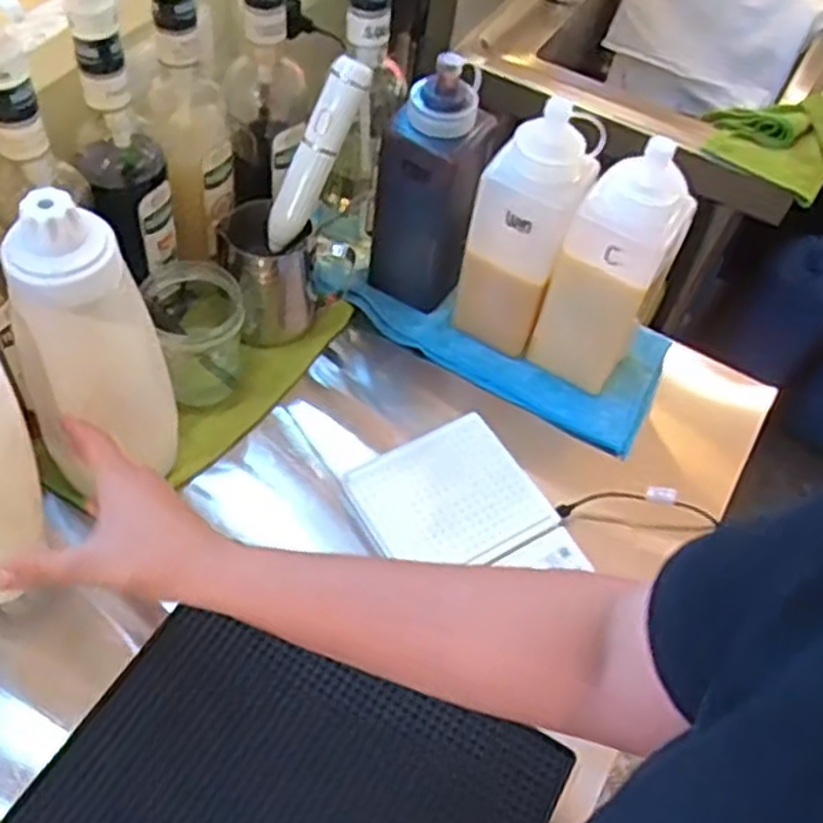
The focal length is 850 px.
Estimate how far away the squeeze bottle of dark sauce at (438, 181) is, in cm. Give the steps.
Edges: (463, 57), (385, 294)
Actual size ≈ 22.5 cm
Size in pixels = √((463 − 385)² + (294 − 57)²) = 250 px
Distance = focal length × actual size / size in pixels = 850 × 22.5 / 250 = 76.5 cm
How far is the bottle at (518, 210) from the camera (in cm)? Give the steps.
Edges: (569, 100), (470, 337)
Actual size ≈ 22.4 cm
Size in pixels = √((569 − 470)² + (337 − 100)²) = 257 px
Distance = focal length × actual size / size in pixels = 850 × 22.4 / 257 = 74.1 cm
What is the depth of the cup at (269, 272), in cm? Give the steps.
Edges: (261, 199), (271, 347)
Actual size ≈ 13.7 cm
Size in pixels = √((271 − 261)² + (347 − 199)²) = 148 px
Distance = focal length × actual size / size in pixels = 850 × 13.7 / 148 = 78.7 cm
